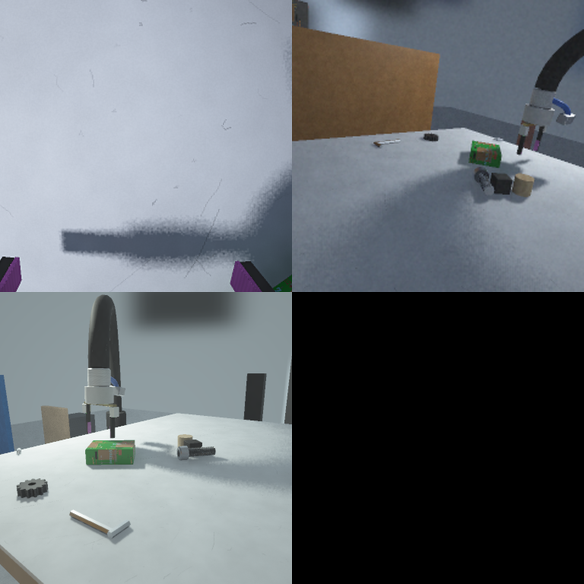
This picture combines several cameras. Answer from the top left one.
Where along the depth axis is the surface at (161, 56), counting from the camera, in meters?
Approximately 0.123 meters.
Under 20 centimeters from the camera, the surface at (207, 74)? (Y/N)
Y
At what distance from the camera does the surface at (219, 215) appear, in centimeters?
13.9 centimeters.
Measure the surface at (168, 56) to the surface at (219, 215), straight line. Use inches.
Somewhere around 3.0 inches.
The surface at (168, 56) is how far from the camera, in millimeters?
Its depth is about 123 millimeters.
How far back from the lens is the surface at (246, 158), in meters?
0.135 meters.
